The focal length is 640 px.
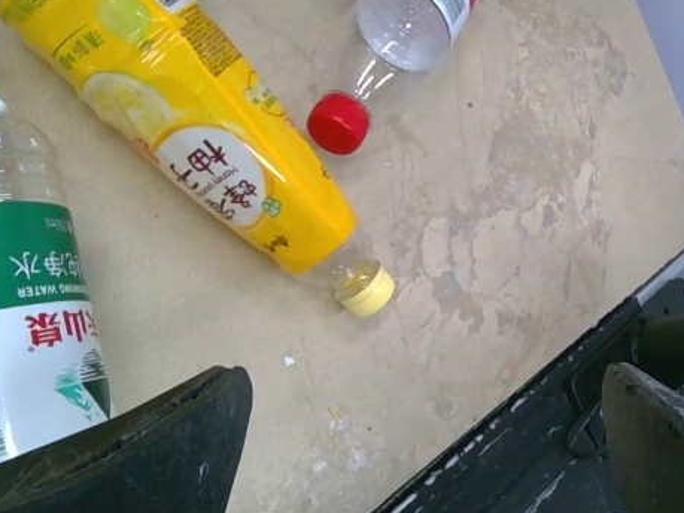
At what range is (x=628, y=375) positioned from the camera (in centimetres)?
12.2

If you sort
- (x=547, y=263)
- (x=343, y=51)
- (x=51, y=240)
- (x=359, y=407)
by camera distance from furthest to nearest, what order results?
(x=547, y=263) → (x=343, y=51) → (x=359, y=407) → (x=51, y=240)

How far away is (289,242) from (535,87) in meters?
0.298

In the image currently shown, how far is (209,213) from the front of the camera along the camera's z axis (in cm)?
35.1

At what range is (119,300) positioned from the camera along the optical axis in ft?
1.050

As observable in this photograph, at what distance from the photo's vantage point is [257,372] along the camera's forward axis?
0.344m

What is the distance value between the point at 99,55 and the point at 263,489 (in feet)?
0.700

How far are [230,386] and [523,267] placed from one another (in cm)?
36.2

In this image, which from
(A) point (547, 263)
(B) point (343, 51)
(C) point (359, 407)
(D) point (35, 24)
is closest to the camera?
(D) point (35, 24)

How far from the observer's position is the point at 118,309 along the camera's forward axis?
12.54 inches

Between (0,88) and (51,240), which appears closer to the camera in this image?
(51,240)

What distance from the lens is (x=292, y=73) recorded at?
39.8 cm

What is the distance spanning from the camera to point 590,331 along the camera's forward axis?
1.606 feet

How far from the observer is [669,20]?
2.185 feet

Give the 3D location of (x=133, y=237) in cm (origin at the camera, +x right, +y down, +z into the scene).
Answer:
(-9.8, -0.9, 33.0)

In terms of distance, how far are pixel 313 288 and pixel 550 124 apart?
268 millimetres

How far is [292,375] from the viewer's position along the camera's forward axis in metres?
0.354

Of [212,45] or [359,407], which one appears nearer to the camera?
[212,45]

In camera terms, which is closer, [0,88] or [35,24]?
[35,24]

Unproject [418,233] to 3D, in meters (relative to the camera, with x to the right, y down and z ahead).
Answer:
(0.051, -0.015, 0.419)

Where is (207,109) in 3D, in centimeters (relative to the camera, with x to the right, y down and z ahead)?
(-5.6, -6.4, 29.4)

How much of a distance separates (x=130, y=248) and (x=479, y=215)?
0.764 ft

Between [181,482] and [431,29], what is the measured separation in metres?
0.334
